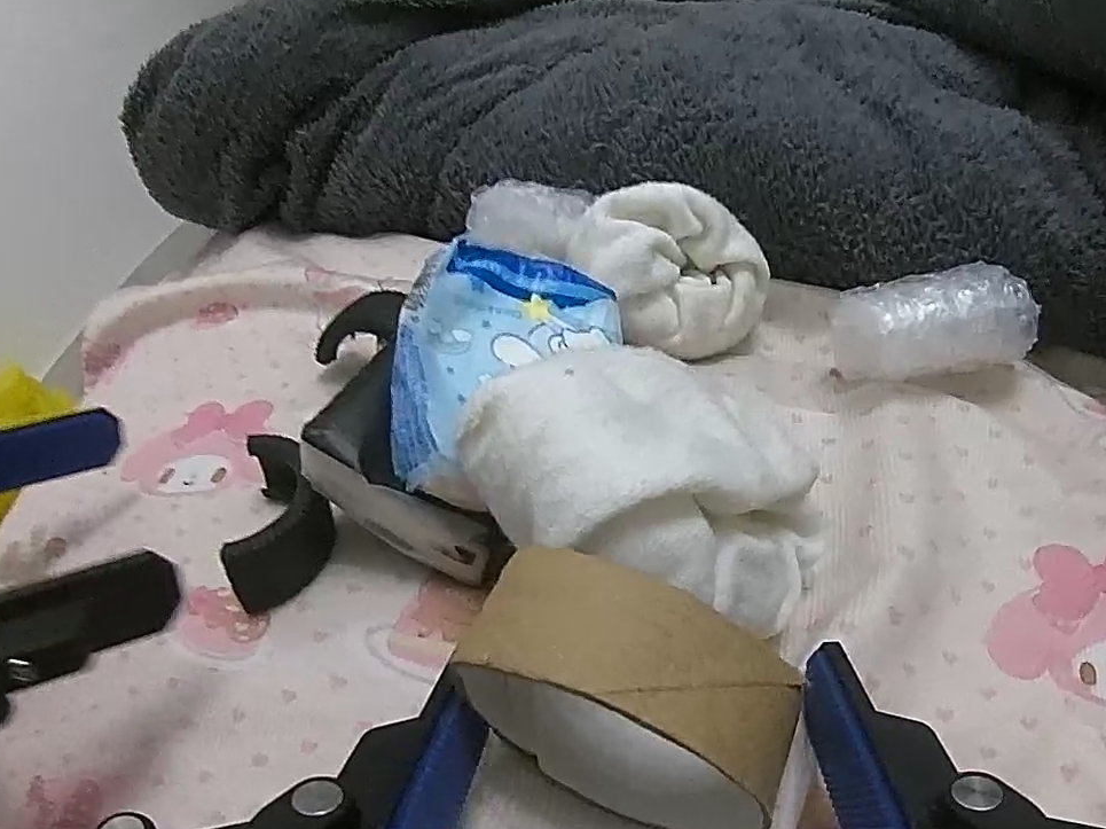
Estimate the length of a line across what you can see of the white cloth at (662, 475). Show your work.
Actual size ≈ 7.6 cm
Edge pixels: (468, 403), (820, 535)
Size in pixels = sqrt((820 - 468)^2 + (535 - 403)^2) = 376 px
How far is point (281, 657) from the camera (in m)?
0.141
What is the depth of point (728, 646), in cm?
10.4
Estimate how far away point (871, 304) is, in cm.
18.3
